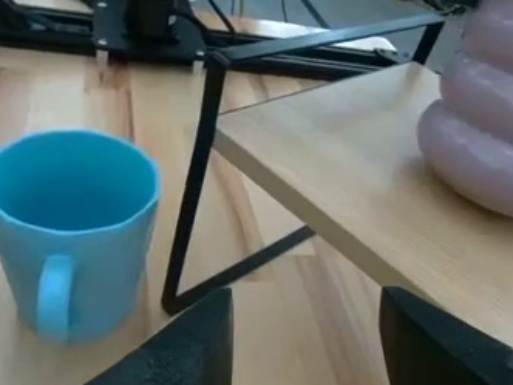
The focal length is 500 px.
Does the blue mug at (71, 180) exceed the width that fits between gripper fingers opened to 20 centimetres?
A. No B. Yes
A.
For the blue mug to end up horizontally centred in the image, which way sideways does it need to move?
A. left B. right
B.
